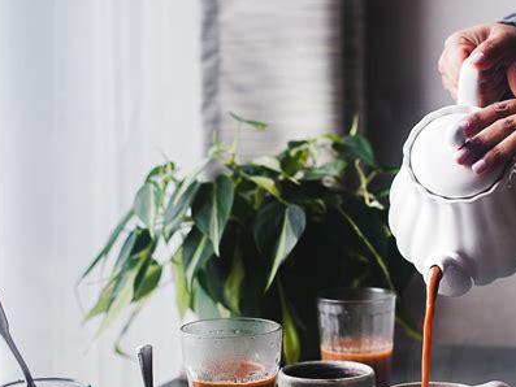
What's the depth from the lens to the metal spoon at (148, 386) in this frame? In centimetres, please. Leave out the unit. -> 111.1
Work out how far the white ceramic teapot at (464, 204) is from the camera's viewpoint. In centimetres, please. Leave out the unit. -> 110.0
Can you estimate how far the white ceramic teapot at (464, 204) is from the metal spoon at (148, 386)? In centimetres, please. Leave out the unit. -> 26.7
